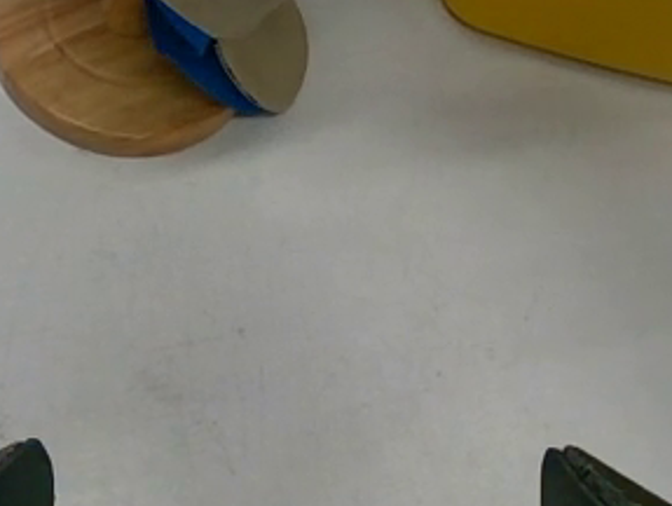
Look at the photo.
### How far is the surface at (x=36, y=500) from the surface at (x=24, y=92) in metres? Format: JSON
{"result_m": 0.410}

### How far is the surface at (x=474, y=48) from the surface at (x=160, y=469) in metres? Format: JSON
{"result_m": 0.355}

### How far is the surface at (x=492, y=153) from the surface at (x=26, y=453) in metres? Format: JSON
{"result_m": 0.499}

